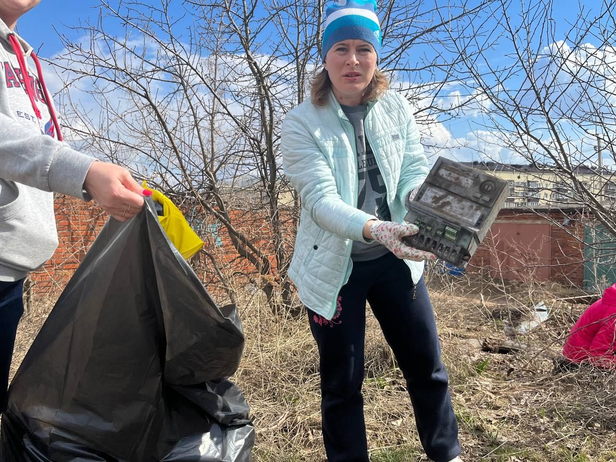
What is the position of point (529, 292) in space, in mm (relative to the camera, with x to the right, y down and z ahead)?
(2029, 566, 4207)

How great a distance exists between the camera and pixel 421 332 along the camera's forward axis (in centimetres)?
188

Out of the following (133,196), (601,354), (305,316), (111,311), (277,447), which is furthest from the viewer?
(305,316)

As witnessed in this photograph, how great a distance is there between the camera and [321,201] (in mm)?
1703

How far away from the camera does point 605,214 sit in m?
3.60

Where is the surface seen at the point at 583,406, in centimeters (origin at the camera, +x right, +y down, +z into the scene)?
(173, 110, 288)

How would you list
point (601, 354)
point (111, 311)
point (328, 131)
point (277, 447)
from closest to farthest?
point (111, 311), point (328, 131), point (277, 447), point (601, 354)

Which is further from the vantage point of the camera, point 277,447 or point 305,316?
point 305,316

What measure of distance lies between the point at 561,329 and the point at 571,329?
1.72 feet

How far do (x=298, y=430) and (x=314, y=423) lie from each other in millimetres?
137

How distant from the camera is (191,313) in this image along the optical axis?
4.75 ft

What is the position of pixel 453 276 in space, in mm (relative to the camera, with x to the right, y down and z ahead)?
(1496, 467, 4723)

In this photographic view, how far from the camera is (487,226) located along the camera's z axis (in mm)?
1597

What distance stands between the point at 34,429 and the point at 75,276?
0.47m

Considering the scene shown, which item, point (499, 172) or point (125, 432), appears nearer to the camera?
point (125, 432)

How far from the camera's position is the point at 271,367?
3.33 meters

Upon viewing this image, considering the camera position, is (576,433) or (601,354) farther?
(601,354)

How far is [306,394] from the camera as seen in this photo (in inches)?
121

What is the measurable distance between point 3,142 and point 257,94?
3606 millimetres

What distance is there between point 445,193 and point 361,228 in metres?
0.33

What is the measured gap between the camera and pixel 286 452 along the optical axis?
8.22ft

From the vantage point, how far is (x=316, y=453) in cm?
250

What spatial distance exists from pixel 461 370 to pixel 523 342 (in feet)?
2.97
